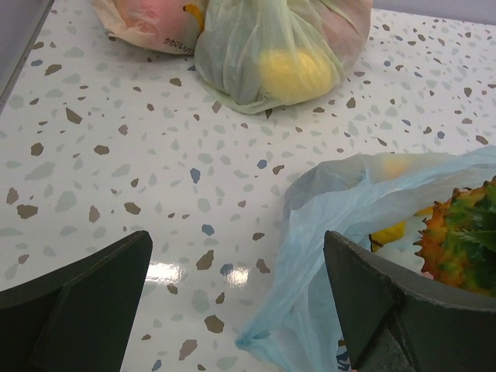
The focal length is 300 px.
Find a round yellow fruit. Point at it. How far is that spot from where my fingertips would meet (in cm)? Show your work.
Where the fingertips would meet: at (236, 238), depth: about 14.8 cm
Round yellow fruit: at (298, 77), depth: about 37.0 cm
Ahead = object depth - fingertip depth = 37.0 - 14.8 = 22.2 cm
Right of the fingertips: about 6.4 cm
Down from the fingertips: about -16.1 cm
Distance = sqrt(ahead^2 + right^2 + down^2) = sqrt(22.2^2 + 6.4^2 + (-16.1)^2) = 28.2 cm
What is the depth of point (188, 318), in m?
0.311
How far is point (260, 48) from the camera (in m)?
0.363
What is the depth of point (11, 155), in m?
0.361
